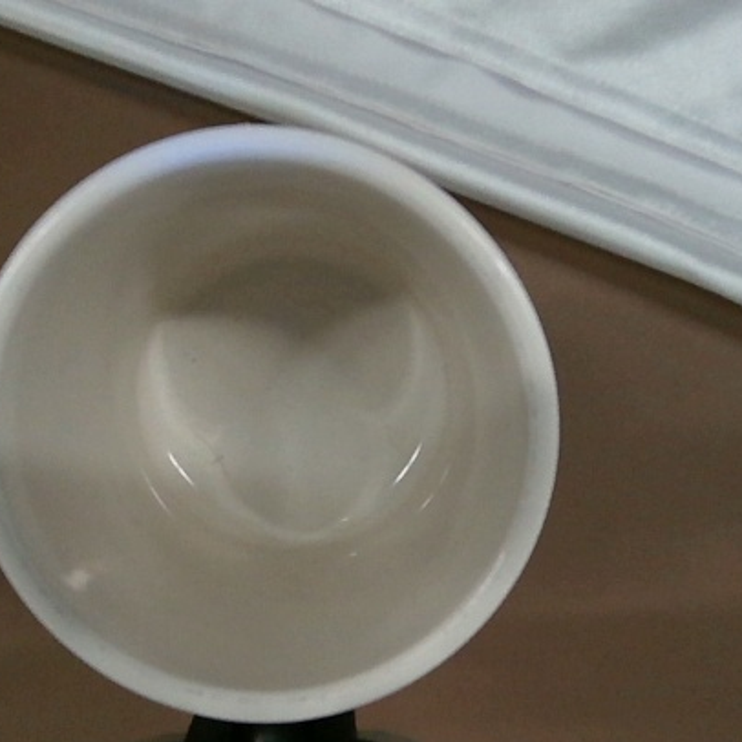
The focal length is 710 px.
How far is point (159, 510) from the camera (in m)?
0.167
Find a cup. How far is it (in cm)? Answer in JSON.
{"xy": [260, 412], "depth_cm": 18.6}
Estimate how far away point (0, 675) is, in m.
0.244
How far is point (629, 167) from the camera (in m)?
0.216
